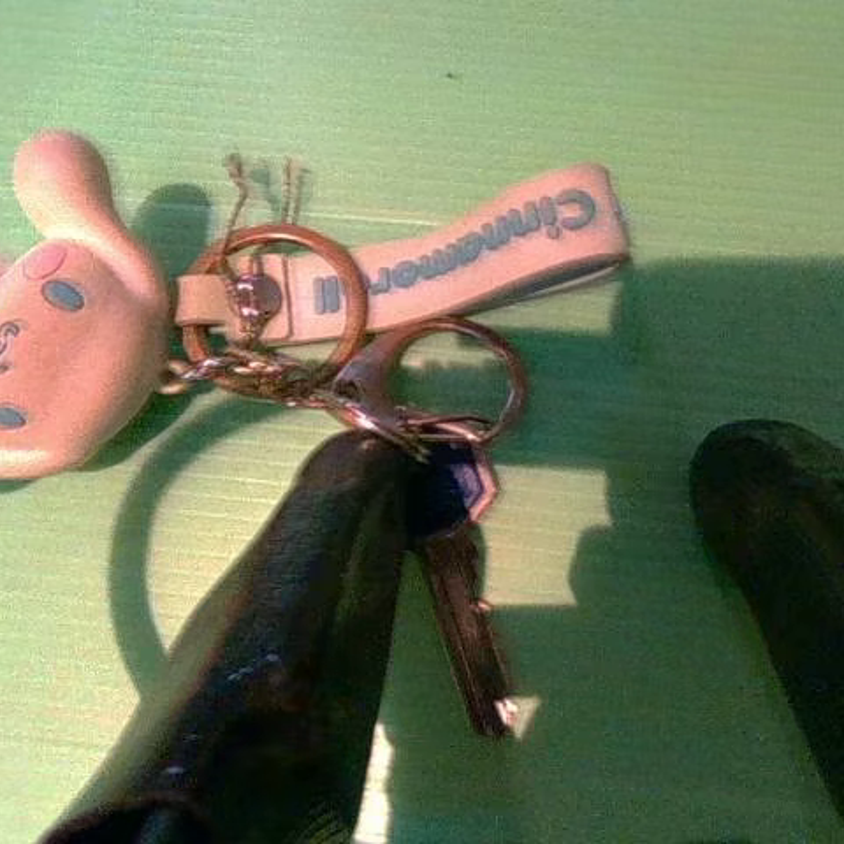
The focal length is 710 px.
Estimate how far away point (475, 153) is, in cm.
11.4
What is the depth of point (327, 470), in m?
0.092
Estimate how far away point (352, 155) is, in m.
0.117
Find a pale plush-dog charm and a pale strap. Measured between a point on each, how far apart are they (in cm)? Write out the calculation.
Pale plush-dog charm: pixel (55, 334), depth ~ 8.8 cm
Pale strap: pixel (551, 232), depth ~ 10.0 cm
Gap across the image ~ 6.4 cm
Depth gap = 10.0 - 8.8 = 1.2 cm
Total distance = sqrt(gap across the image**2 + depth gap**2) = sqrt(6.4**2 + 1.2**2) = 6.5 cm
